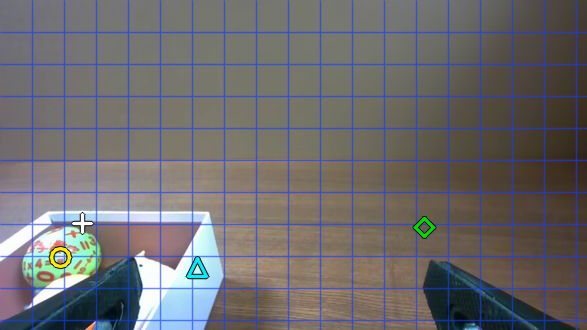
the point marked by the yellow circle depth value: 0.28 m
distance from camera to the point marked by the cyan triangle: 0.28 m
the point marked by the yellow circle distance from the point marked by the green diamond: 0.42 m
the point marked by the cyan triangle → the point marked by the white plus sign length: 0.16 m
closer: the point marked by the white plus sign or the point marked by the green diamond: the point marked by the white plus sign
